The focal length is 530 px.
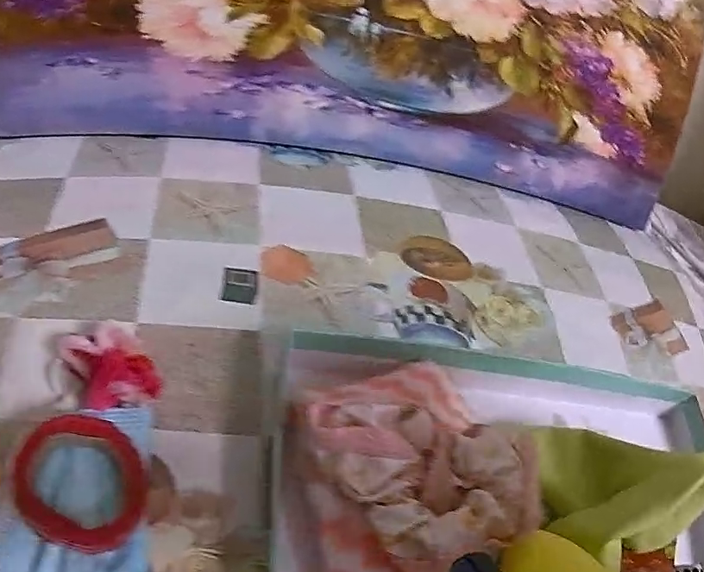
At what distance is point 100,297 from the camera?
0.867ft

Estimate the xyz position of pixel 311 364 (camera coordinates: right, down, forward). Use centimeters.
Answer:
(-1.9, 3.8, 25.5)

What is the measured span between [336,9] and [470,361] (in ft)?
0.844

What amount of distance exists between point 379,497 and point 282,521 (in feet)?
0.185

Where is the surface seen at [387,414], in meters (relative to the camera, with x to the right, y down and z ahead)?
(0.014, 0.048, 0.198)

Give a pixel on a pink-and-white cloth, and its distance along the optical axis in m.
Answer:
(361, 503), 0.189 m

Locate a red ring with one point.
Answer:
[80,494]

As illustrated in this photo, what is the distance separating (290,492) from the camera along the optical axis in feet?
0.716

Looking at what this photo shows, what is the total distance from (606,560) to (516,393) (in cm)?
11.3

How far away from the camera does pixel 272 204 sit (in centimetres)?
34.6

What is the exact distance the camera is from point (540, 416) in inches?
11.47

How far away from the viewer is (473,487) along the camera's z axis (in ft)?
0.632

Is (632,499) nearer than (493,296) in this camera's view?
Yes

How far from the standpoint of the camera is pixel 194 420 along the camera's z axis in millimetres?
232

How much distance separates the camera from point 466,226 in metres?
0.388

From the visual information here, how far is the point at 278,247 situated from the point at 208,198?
0.200ft

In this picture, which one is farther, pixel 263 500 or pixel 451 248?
pixel 451 248

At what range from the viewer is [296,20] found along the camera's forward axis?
1.137 ft
